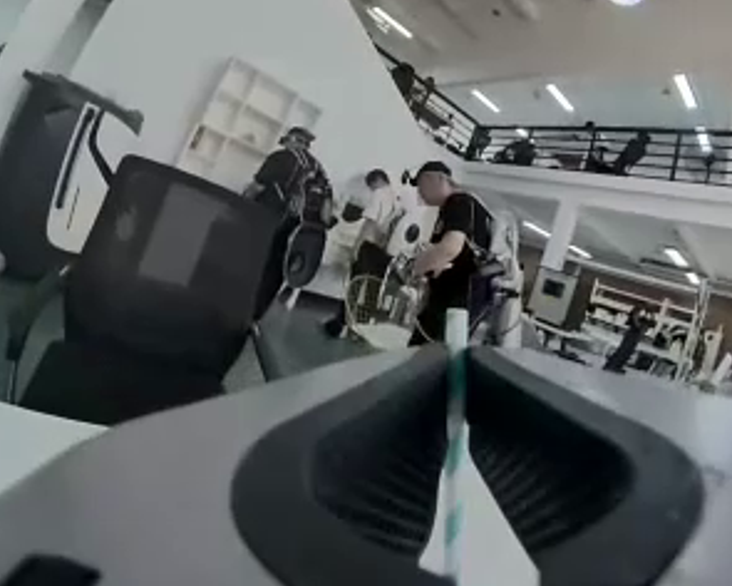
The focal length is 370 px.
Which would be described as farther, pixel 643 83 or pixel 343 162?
pixel 643 83

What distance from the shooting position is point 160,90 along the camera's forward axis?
114.76 inches

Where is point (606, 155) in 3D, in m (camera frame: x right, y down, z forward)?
(4.112, -2.165, 5.262)

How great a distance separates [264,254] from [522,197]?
6.713 meters

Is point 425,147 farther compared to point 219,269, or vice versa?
point 425,147

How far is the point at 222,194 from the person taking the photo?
115.1cm

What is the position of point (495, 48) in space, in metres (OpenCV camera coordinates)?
(2.875, -5.585, 7.046)

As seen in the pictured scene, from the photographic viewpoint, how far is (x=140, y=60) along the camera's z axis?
2740 mm

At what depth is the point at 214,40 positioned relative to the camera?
2919 millimetres

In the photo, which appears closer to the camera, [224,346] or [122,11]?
[224,346]

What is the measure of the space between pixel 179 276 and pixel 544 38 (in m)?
8.212

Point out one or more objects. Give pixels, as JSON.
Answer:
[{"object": "thin white-and-teal striped straw", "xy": [455, 433]}]

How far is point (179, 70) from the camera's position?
2.915 metres

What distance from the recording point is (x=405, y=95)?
6181 mm

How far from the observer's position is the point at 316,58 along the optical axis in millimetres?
3416

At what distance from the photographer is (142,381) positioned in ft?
3.405

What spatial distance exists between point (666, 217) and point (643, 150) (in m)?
1.410

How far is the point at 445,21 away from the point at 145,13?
24.449 feet
